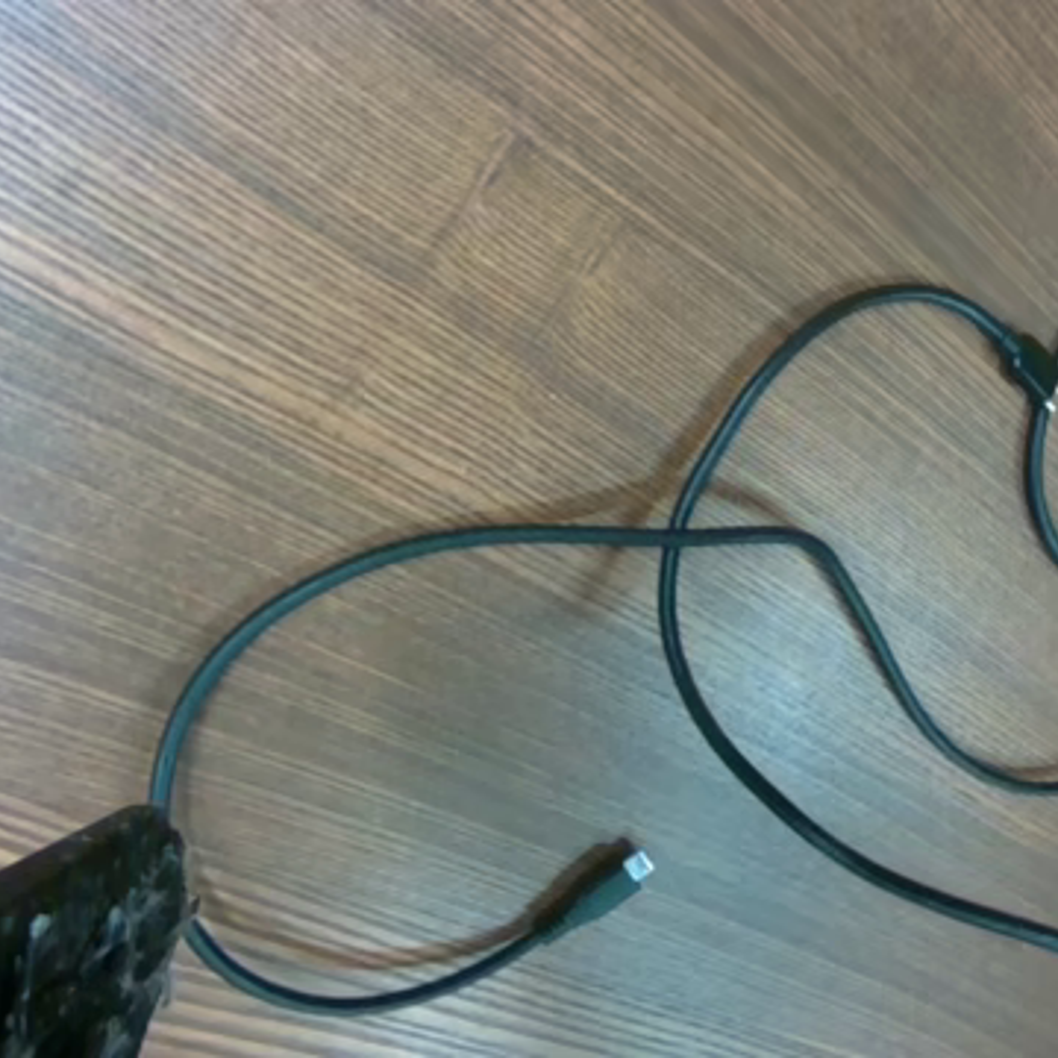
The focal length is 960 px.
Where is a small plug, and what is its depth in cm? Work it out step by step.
Location: (603, 883)
Opposite edges: (548, 941), (639, 850)
Size in the image = √((639 − 548)² + (941 − 850)²) = 129 px
Real size ≈ 4.4 cm
Depth = focal length × real size ÷ size in the image = 960 × 4.4 ÷ 129 = 32.7 cm
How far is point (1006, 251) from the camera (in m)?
0.316
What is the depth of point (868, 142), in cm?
28.6
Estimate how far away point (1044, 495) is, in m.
0.354
